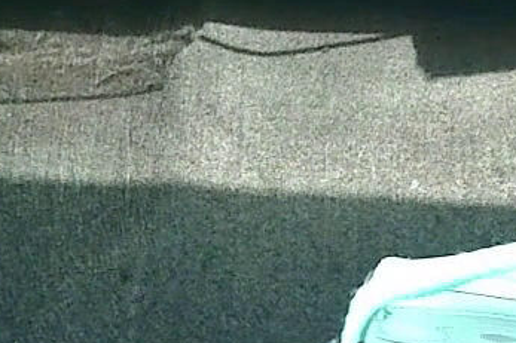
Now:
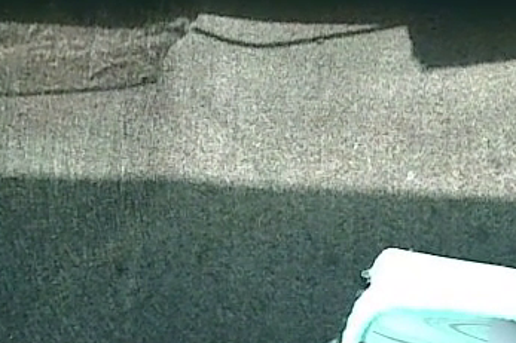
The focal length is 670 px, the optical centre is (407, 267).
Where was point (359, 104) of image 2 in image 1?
[363, 113]
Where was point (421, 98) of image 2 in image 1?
[425, 107]
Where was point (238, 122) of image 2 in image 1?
[243, 130]
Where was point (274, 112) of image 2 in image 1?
[279, 120]
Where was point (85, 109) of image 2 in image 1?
[91, 116]
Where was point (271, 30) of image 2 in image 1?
[277, 39]
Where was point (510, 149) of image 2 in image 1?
[514, 158]
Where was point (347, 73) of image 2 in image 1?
[351, 82]
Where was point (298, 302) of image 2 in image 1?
[301, 309]
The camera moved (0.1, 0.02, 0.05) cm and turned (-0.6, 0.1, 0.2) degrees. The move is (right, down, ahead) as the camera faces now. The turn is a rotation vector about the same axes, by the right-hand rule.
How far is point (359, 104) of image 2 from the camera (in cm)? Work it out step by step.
Match in image 1: (363, 113)
Lens distortion: small
Corrected for the turn = (363, 113) rotated by (0.6, -0.1, -0.2) degrees = (361, 106)
Parallax in x = 361 − 359 = 2 px, too small to triangulate
Depth ≈ 23.5 cm
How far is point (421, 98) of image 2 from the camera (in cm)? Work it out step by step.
Match in image 1: (425, 107)
Lens distortion: small
Corrected for the turn = (425, 107) rotated by (0.6, -0.1, -0.2) degrees = (423, 100)
Parallax in x = 423 − 421 = 2 px, too small to triangulate
Depth ≈ 23.4 cm
